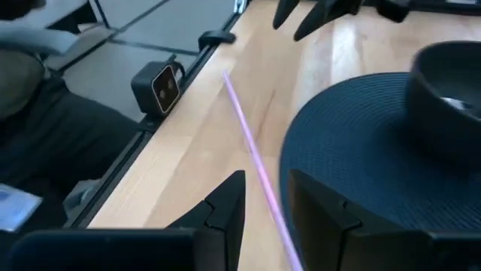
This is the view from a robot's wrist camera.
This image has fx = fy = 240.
**Tell me: does a rightward step of the gripper take it toward the pale purple utensil handle at (x=269, y=194)? Write 1 for yes and 0 for no.**
1

**To come in line with the gripper, should the dark woven placemat at (x=351, y=146) be moved right or left in this photo?**
left

**If the robot picked up the pale purple utensil handle at (x=269, y=194), which way would it have to carry it in the image to reach the dark woven placemat at (x=351, y=146), down or up?**
up

